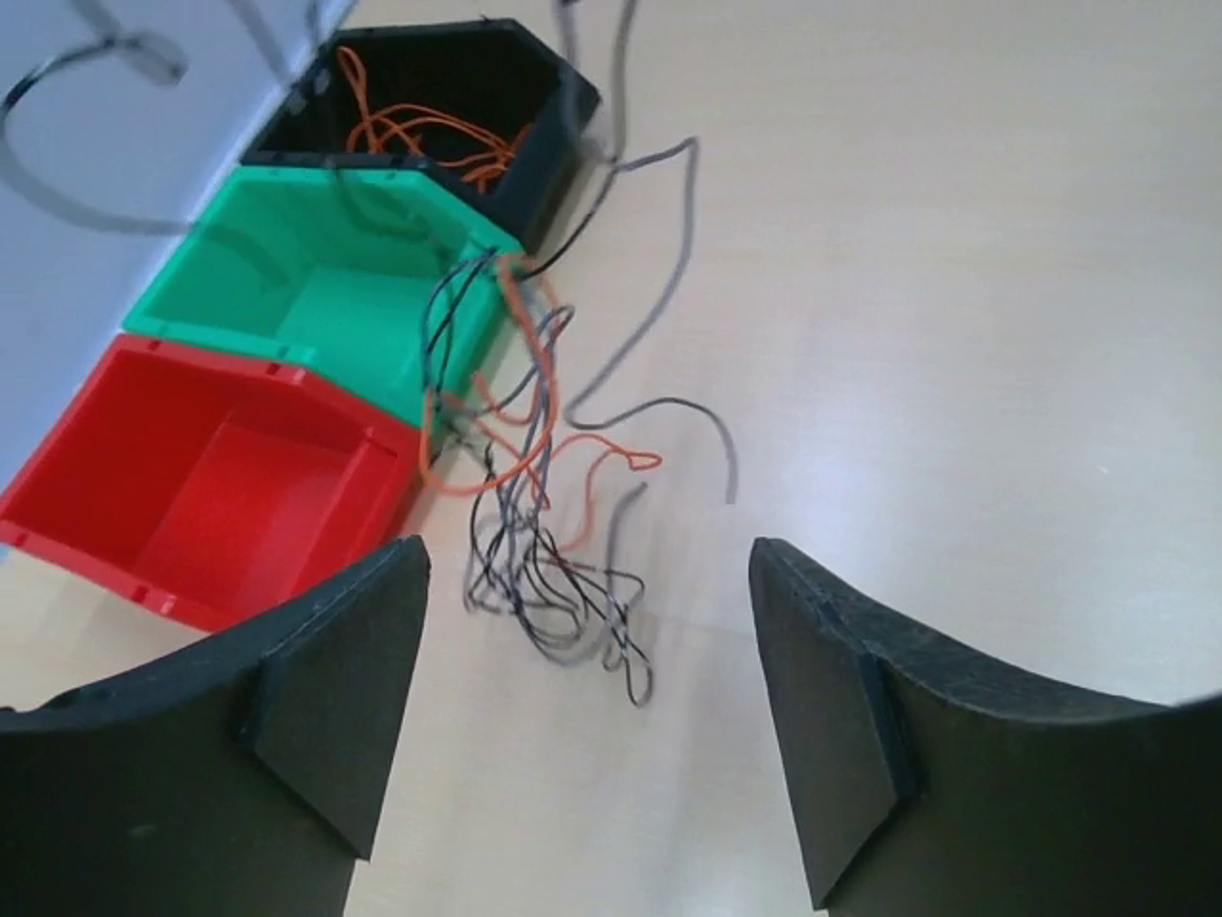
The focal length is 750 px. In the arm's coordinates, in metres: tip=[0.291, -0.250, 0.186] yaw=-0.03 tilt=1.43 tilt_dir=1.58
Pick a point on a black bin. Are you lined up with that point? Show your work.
Black bin: pixel (482, 71)
Spot straight below the gripper: (741, 721)
Gap right in the image ≈ -0.111 m
Gap up in the image ≈ 0.376 m
Image right, in the arm's axes = (cos(yaw), sin(yaw)) = (cos(-0.03), sin(-0.03)) = (1.000, -0.030)
Image up, in the arm's axes = (-sin(yaw), cos(yaw)) = (0.030, 1.000)
Move = gap right · image right + gap up · image up = -0.111 · (1.000, -0.030) + 0.376 · (0.030, 1.000) = (-0.100, 0.379) m
Goal = tip + move = (0.291, -0.250) + (-0.100, 0.379) = (0.191, 0.129) m
Length of the move = √((-0.100)² + 0.379²) = 0.392 m
Lined up (within 0.02 m)? 0.392 ≥ 0.02, so no
